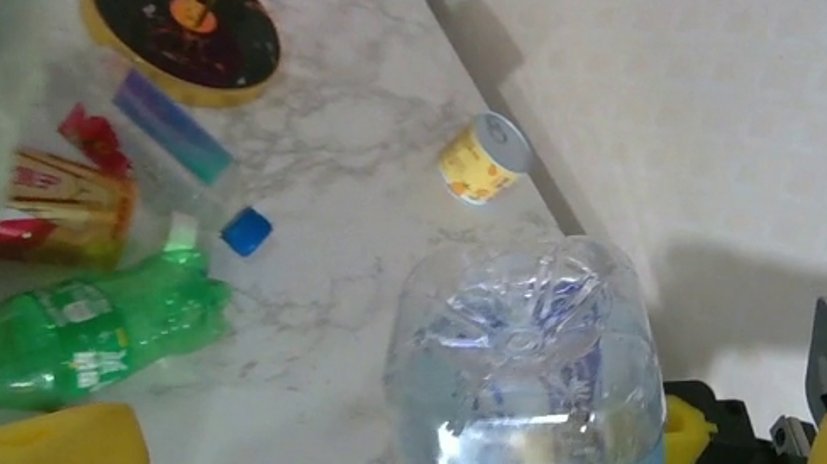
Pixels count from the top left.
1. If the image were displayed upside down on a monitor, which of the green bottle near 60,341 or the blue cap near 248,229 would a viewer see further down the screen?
the blue cap
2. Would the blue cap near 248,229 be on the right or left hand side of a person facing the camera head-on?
right
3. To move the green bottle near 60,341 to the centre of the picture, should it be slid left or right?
right
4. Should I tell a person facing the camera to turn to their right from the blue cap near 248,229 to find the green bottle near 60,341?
yes
